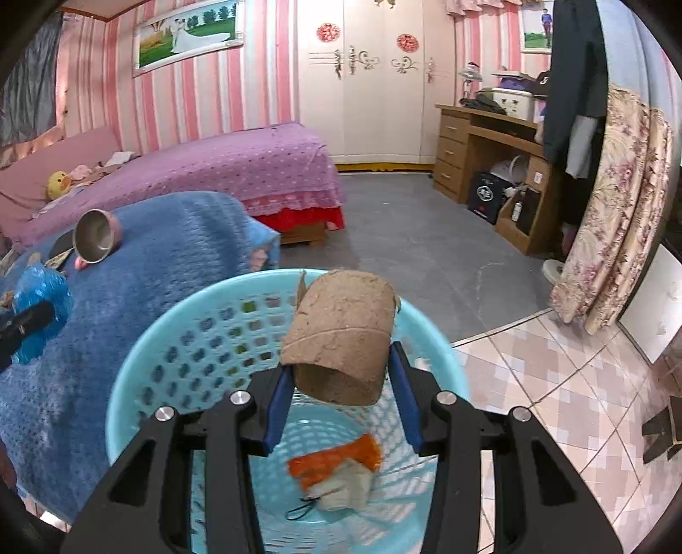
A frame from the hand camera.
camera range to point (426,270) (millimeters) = 1103
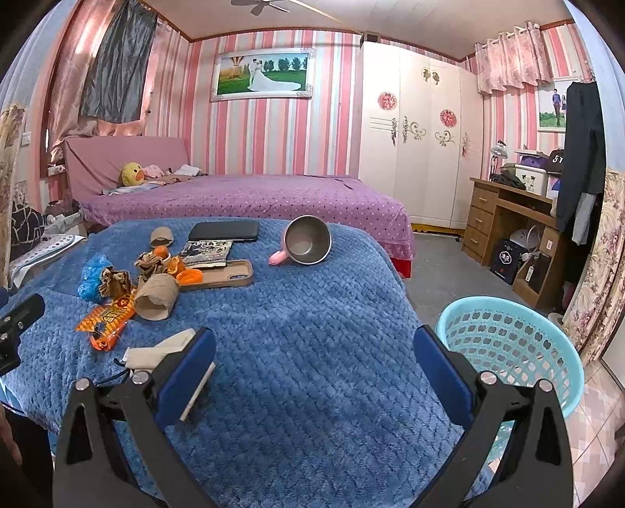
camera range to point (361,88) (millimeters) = 2093
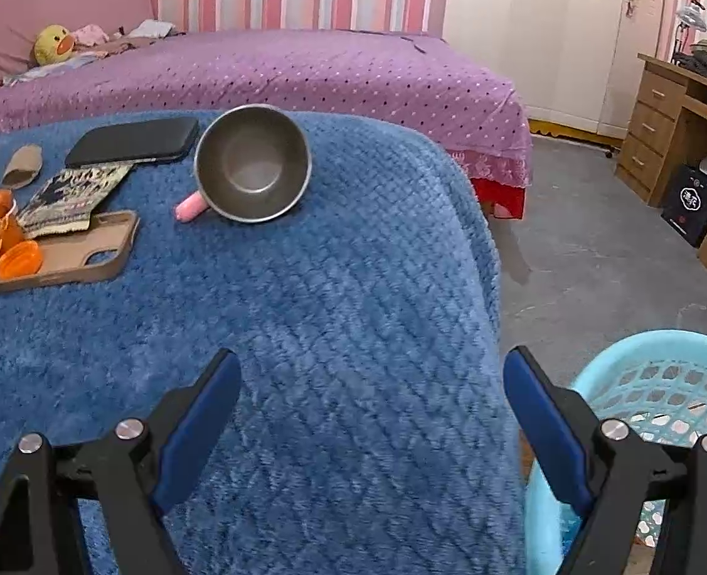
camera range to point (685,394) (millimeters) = 200
